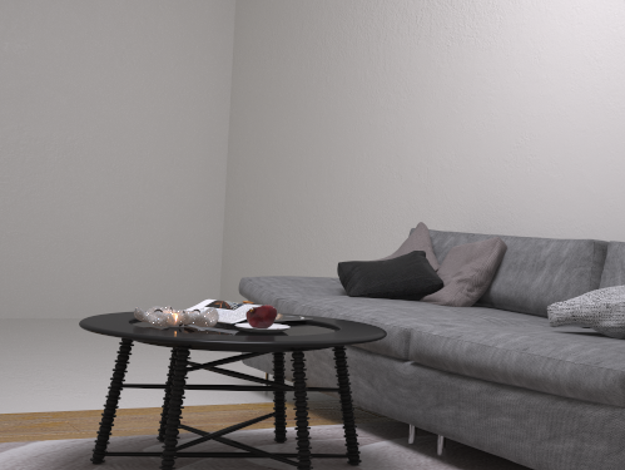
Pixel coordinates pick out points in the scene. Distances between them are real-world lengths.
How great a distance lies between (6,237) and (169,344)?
497 cm

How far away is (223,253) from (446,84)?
3.25m

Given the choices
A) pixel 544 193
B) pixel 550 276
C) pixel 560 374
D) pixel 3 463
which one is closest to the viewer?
pixel 560 374

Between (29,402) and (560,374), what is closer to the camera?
(560,374)

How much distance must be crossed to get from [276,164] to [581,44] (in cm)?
330

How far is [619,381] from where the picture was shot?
283 centimetres

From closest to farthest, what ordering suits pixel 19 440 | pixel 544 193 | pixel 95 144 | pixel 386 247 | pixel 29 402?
pixel 19 440 → pixel 29 402 → pixel 544 193 → pixel 386 247 → pixel 95 144

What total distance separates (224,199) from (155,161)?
62 centimetres

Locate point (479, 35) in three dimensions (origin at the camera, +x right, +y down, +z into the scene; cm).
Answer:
(84, -100, 550)

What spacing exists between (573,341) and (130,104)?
5550mm

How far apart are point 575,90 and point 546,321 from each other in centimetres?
115

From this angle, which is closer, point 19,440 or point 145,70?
point 19,440

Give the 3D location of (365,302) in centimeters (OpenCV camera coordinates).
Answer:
(21, 27, 443)

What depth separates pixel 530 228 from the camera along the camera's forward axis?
507 centimetres

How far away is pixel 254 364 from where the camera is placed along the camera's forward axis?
4974 millimetres

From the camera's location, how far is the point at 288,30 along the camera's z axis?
7618 mm

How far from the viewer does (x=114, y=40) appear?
8.15 meters

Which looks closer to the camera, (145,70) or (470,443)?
(470,443)

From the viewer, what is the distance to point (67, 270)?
8076 mm

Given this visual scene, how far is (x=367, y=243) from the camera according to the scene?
6.48 metres

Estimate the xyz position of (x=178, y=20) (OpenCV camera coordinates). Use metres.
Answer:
(-1.01, -1.62, 8.35)

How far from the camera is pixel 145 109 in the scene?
27.1ft

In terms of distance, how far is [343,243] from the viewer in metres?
6.76
